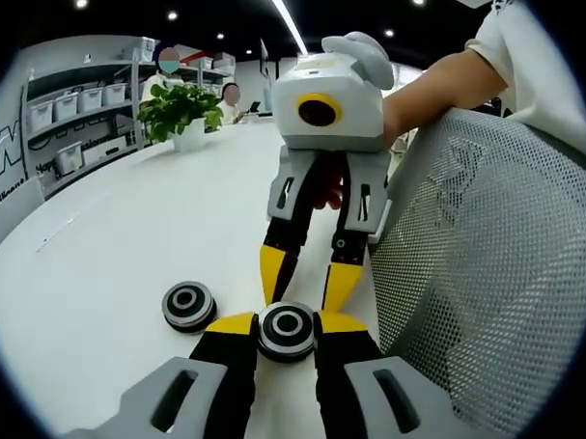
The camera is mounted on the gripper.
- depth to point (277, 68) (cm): 167.1
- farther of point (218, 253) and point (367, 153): point (218, 253)
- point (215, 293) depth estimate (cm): 15.9
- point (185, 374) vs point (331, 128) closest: point (185, 374)
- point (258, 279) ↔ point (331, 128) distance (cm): 13.7
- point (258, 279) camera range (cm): 17.7
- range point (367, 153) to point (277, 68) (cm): 215.8
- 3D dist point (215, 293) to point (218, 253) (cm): 5.6
